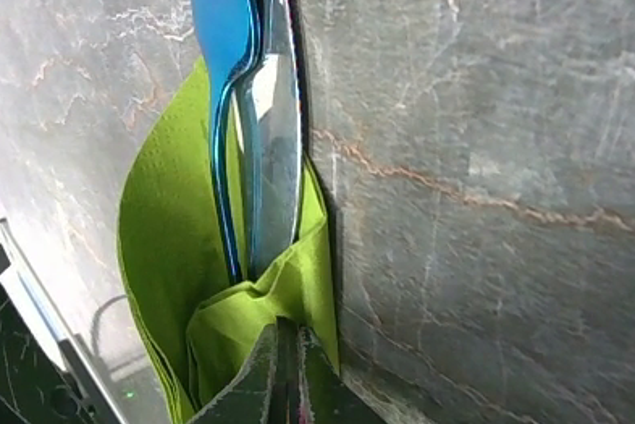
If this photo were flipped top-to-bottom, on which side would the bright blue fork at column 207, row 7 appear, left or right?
Left

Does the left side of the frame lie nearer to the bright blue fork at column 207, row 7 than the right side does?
Yes

